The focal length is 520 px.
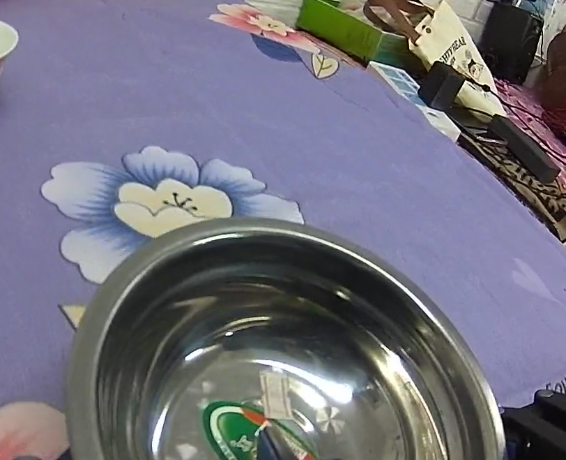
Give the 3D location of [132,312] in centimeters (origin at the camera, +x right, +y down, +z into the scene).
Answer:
(-4.3, 2.3, 14.3)

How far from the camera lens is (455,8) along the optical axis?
1.225 metres

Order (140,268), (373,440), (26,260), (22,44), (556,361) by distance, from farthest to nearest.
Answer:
1. (22,44)
2. (556,361)
3. (26,260)
4. (373,440)
5. (140,268)

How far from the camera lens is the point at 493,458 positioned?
0.490ft

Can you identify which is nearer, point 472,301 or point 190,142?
point 472,301

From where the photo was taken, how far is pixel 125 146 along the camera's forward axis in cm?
31.2

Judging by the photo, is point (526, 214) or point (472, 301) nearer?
point (472, 301)

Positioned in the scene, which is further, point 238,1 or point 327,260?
point 238,1

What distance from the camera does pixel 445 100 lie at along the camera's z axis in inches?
29.12

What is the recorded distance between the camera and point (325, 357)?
0.625ft

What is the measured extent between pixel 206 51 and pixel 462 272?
31.5 centimetres

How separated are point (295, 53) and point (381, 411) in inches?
16.72

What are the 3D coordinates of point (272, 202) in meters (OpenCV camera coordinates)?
(-0.006, -0.016, 0.310)

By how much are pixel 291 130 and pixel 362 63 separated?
54.1 cm

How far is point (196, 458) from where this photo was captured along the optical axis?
5.98 inches

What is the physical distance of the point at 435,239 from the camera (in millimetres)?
342

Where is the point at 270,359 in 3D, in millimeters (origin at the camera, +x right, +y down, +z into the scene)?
(-4, 47, 185)

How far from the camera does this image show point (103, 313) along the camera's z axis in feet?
0.427

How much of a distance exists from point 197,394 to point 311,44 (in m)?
0.518

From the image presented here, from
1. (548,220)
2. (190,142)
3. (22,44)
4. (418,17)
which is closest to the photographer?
(190,142)

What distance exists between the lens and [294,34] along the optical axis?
61.2 cm

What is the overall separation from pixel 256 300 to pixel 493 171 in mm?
636

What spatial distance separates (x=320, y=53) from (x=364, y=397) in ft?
1.546
